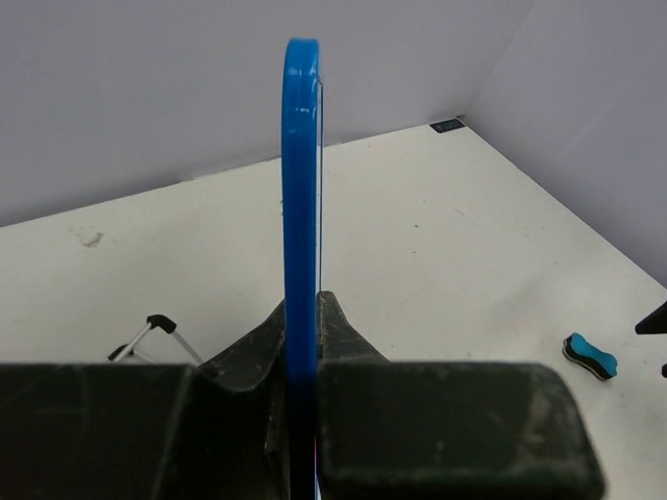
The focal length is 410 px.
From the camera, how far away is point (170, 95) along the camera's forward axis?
0.489 meters

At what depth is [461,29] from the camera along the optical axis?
2.453ft

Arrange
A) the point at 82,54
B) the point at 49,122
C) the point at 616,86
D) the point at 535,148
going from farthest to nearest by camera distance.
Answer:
the point at 535,148 → the point at 616,86 → the point at 49,122 → the point at 82,54

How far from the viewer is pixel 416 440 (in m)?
0.030

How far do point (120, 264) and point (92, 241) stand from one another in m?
0.048

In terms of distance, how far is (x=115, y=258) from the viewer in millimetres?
481

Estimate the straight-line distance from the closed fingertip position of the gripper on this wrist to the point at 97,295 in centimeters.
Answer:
38.7

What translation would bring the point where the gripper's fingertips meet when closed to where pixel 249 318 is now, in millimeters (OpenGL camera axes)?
(-84, -59, -333)

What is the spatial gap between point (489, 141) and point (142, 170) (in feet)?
2.606

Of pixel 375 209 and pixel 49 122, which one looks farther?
pixel 375 209

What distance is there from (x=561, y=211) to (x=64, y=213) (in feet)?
2.886

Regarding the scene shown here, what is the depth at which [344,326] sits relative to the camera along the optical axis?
10.6cm

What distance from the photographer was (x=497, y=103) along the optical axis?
3.094ft

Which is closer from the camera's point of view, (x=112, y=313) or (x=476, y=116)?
(x=112, y=313)

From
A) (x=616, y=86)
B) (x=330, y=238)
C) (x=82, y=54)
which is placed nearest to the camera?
(x=82, y=54)

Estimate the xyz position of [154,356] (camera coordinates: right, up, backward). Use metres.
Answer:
(-0.177, -0.107, -0.423)

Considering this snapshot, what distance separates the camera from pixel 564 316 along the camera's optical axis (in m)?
0.641

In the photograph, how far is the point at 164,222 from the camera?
53.5 cm

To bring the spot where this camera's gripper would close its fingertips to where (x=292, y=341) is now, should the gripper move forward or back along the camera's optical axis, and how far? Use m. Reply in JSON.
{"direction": "back", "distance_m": 0.065}

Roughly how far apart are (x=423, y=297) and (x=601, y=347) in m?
0.298

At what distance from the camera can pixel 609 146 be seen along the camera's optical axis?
0.806m

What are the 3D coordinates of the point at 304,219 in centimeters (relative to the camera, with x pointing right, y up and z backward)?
(-0.4, 0.6, -7.6)

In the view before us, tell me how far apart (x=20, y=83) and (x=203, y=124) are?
0.210 metres

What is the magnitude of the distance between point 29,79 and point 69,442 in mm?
476

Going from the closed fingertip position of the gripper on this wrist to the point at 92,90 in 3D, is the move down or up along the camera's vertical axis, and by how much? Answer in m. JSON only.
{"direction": "up", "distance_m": 0.190}

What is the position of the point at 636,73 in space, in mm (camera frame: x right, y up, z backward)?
(568, 330, -741)
